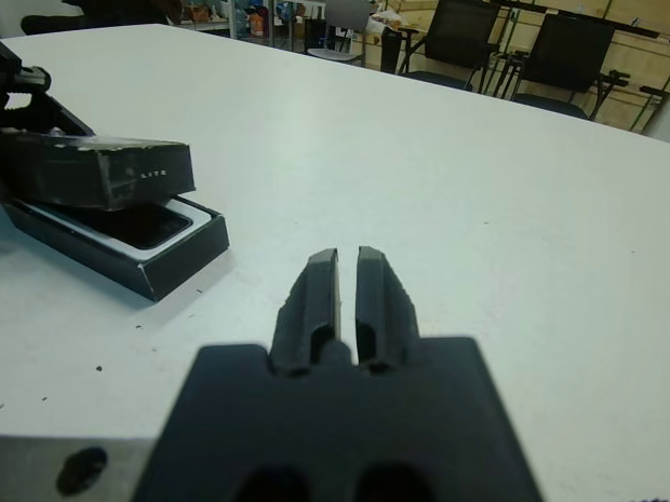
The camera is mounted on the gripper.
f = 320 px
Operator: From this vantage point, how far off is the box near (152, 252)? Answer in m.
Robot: 0.139 m
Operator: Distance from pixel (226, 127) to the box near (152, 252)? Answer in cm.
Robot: 21.8 cm
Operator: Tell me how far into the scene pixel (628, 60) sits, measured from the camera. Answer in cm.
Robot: 181.1 cm
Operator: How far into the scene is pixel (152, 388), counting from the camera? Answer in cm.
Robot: 11.4 cm
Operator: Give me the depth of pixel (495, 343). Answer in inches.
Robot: 5.6 in
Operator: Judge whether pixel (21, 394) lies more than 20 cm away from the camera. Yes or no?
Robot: No
